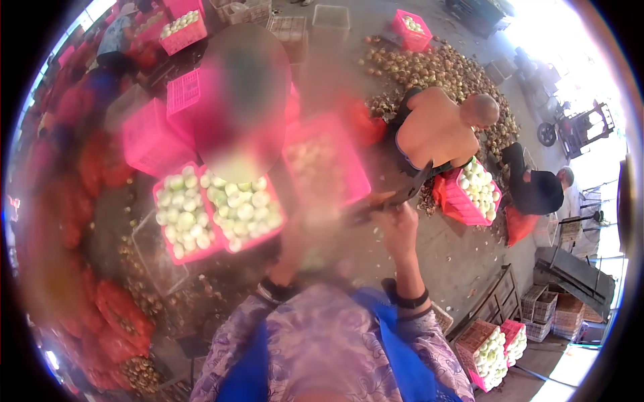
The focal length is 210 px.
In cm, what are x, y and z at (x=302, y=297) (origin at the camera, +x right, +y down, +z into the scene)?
(-3.7, 20.6, 42.6)

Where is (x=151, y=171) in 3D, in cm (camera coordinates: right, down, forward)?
(-119.4, -24.0, 110.1)

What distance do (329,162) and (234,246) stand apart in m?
0.72

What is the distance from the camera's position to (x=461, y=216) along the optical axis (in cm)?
132.4

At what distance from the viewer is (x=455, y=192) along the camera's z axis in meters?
1.28

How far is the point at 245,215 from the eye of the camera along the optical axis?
96.9cm

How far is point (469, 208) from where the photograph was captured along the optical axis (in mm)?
1244

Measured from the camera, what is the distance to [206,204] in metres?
1.01

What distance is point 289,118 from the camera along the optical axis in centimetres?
126.0

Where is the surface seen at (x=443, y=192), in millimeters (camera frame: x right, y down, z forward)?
(929, -95, 1329)

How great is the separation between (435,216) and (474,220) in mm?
342

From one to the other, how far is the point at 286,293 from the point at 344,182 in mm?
887

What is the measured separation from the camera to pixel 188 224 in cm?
91.9

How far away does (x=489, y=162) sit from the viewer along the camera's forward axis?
1.43 metres

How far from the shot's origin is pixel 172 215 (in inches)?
36.96
